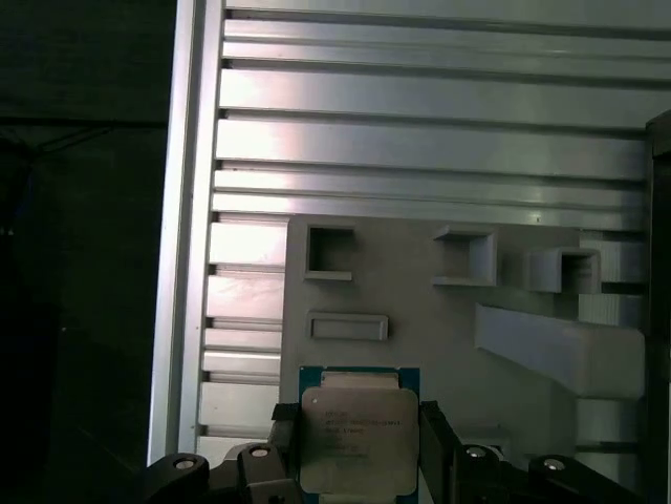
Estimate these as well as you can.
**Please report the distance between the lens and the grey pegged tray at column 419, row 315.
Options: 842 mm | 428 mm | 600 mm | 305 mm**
305 mm

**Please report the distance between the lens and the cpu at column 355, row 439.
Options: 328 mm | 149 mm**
149 mm

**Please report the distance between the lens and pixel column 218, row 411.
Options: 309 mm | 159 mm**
309 mm

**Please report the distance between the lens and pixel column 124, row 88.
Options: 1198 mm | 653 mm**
1198 mm

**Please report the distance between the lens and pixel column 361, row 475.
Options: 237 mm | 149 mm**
149 mm

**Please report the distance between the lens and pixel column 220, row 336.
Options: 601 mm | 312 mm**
312 mm

